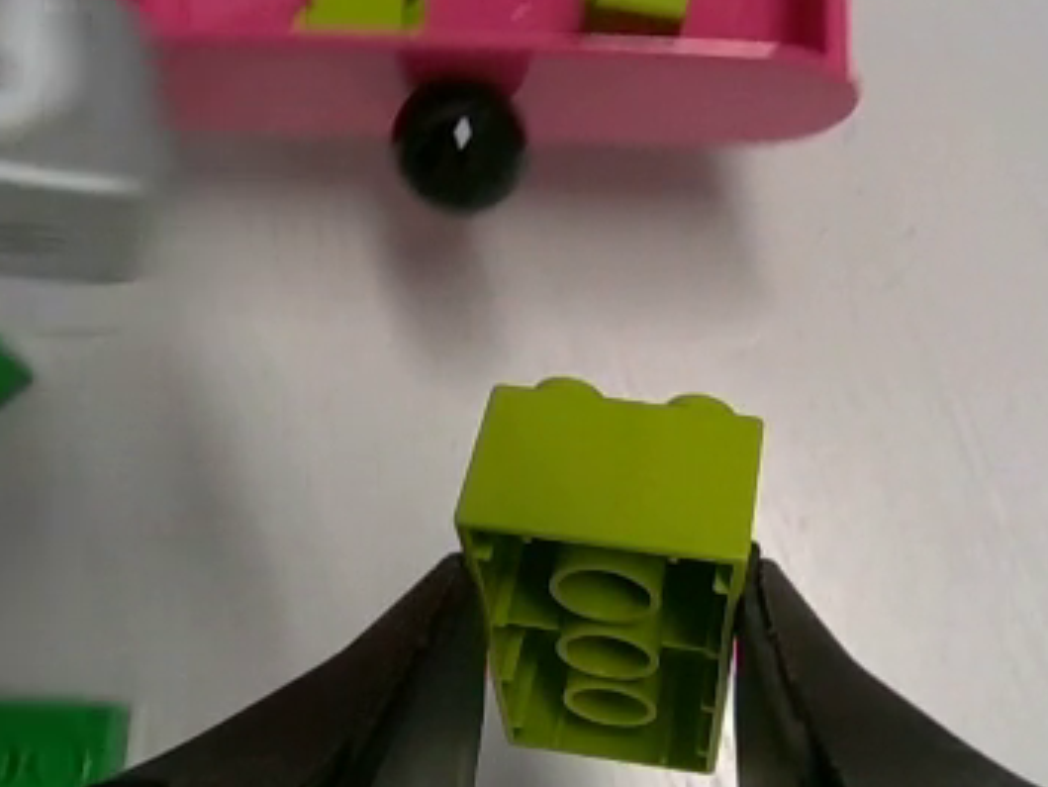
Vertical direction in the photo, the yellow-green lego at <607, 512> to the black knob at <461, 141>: up.
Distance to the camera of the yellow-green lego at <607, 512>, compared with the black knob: closer.
